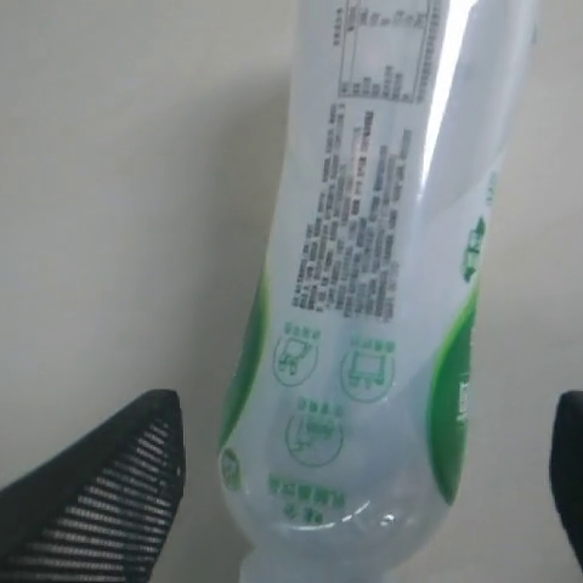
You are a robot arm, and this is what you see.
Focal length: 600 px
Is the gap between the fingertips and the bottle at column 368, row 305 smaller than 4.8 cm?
yes

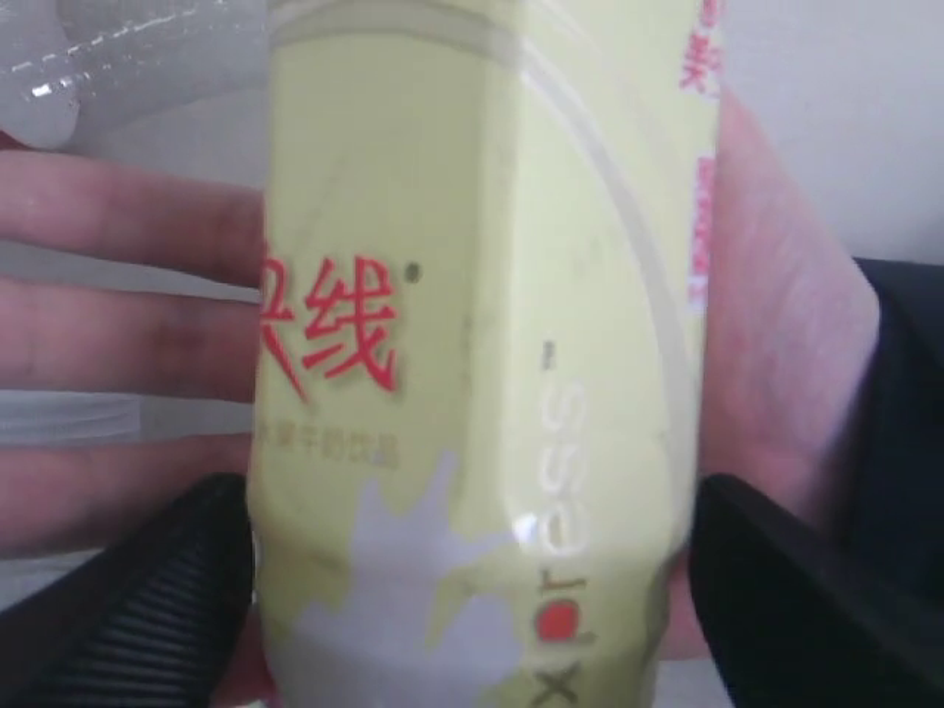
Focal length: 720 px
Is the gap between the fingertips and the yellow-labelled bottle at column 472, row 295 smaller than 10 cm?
yes

